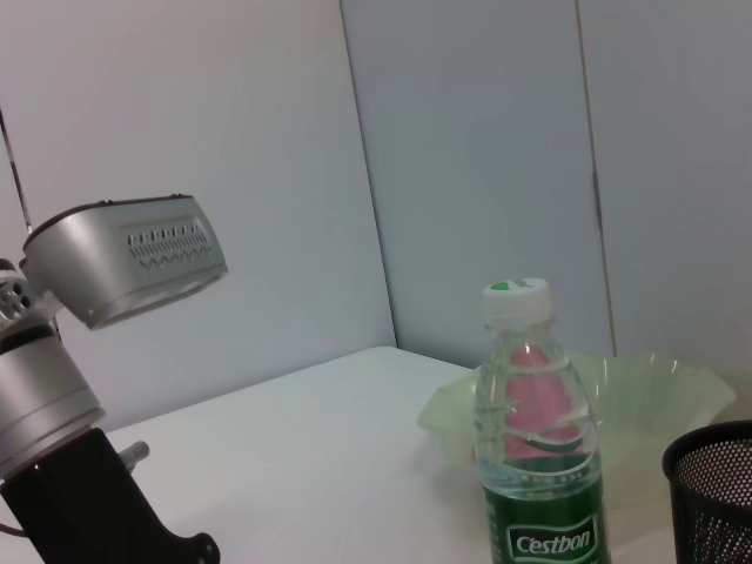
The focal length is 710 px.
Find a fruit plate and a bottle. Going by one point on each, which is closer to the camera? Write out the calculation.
Fruit plate: at (658, 389), depth ≈ 56.5 cm
Bottle: at (541, 471), depth ≈ 33.8 cm
Compare the depths: 33.8 < 56.5
Answer: bottle
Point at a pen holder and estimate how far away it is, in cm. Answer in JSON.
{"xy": [711, 482], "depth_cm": 32.8}
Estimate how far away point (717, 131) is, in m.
0.502
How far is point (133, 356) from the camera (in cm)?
82.4
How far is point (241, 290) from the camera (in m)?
0.883
